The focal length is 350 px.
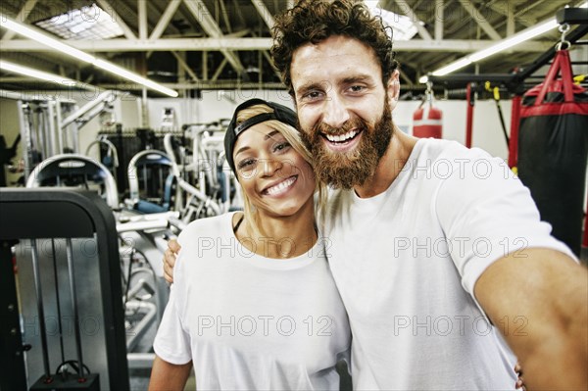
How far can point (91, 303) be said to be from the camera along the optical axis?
117 cm

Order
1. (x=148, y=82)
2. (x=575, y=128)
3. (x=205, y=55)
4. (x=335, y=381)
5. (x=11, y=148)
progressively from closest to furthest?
(x=335, y=381) → (x=575, y=128) → (x=11, y=148) → (x=148, y=82) → (x=205, y=55)

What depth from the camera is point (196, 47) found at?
6.41 meters

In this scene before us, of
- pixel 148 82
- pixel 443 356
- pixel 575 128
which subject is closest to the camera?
pixel 443 356

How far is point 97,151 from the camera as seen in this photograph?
27.6ft

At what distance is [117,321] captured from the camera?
1.04m

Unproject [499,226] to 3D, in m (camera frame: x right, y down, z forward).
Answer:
(0.41, 0.06, 0.70)

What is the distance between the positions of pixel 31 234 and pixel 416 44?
640cm

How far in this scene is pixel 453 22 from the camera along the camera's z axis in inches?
260

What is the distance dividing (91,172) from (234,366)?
8.40 ft

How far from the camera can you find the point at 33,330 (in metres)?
1.18

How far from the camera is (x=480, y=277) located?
2.35ft

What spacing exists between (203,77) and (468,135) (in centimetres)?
911

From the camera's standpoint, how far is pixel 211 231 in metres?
1.22

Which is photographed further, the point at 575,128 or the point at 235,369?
the point at 575,128

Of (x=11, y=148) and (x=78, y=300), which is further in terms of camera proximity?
(x=11, y=148)

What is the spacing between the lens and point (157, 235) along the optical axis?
8.28 feet

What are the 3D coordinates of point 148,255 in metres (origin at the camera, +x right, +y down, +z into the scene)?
(-1.05, 0.43, 2.56)

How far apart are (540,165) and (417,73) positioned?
9710 mm

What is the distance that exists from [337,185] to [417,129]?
11.9ft

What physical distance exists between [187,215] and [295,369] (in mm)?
4236

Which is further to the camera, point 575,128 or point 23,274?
point 575,128

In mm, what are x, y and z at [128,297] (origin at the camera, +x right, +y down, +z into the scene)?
(-1652, 1020, 3533)
